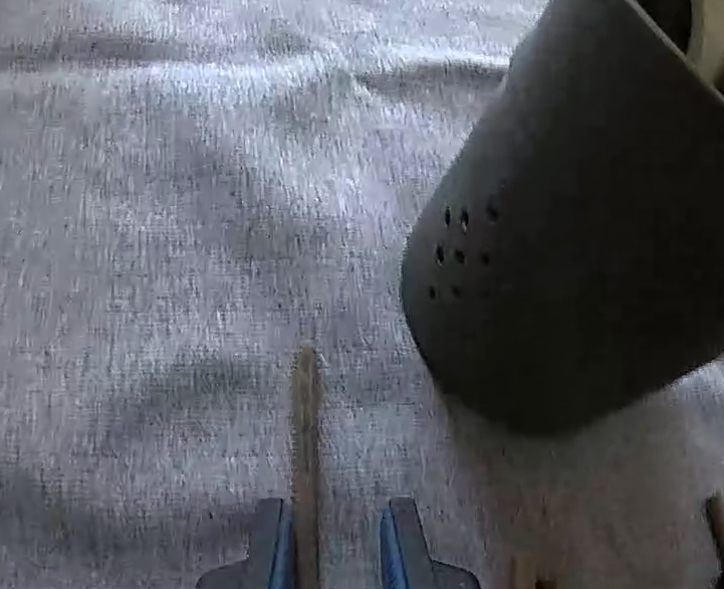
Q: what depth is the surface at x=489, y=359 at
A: approx. 5.5 inches
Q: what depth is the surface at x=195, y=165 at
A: approx. 6.5 inches
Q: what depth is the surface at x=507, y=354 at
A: approx. 5.3 inches
